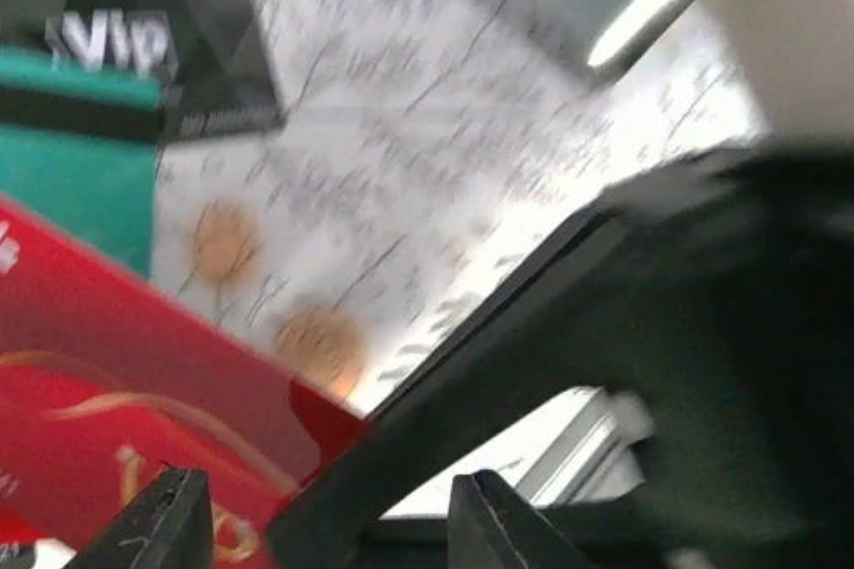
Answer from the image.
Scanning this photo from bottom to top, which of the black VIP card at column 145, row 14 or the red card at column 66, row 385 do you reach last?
the black VIP card
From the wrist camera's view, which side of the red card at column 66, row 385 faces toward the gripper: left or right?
right
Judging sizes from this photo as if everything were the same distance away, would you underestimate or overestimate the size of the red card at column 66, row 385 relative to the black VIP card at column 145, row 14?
overestimate
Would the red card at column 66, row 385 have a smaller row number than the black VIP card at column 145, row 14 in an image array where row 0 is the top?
no
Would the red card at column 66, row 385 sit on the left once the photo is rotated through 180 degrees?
no
